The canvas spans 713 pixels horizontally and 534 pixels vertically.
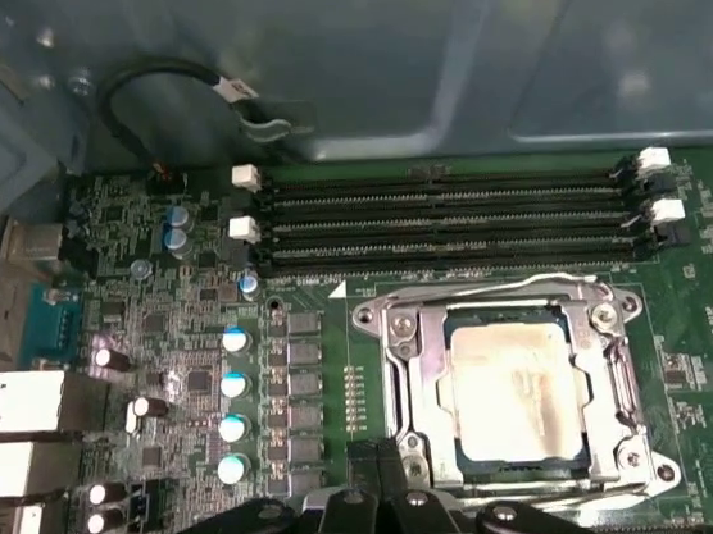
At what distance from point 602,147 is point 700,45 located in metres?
0.052

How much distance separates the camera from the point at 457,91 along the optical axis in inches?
6.56

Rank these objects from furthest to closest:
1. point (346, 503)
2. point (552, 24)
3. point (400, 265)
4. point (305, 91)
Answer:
point (400, 265) > point (305, 91) > point (552, 24) > point (346, 503)

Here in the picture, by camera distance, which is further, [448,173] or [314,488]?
[448,173]

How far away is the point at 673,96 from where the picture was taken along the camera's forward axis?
17.4cm

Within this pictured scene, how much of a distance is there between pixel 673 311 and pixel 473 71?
0.363 feet

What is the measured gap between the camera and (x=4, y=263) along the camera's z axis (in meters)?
0.157

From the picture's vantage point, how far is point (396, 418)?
16.7 cm

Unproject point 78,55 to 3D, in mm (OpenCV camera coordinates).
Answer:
(-77, -59, 138)

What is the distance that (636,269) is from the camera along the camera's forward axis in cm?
18.6

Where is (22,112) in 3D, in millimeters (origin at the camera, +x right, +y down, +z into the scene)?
(-88, -41, 130)

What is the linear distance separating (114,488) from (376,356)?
0.303 ft

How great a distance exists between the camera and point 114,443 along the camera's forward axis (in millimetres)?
165

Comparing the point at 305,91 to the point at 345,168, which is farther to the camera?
the point at 345,168

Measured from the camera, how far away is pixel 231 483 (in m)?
0.162

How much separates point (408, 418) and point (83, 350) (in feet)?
0.375

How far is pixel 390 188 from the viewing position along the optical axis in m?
0.193
